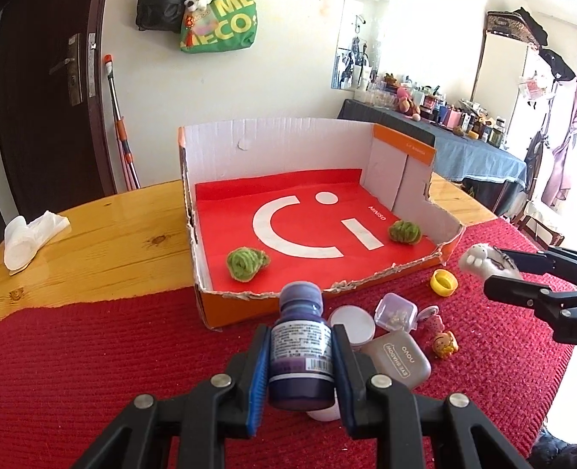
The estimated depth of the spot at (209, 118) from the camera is 1.108 m.
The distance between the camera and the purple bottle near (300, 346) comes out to 0.093 m.
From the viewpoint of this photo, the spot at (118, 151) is 0.979 m away.
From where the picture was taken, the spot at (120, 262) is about 0.240 m away.
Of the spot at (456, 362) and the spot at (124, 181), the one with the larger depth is the spot at (124, 181).
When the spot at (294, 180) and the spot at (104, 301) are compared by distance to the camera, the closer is the spot at (104, 301).
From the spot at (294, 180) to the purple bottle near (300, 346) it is 0.293 m.
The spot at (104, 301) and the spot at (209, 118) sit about 1.117 m from each other.
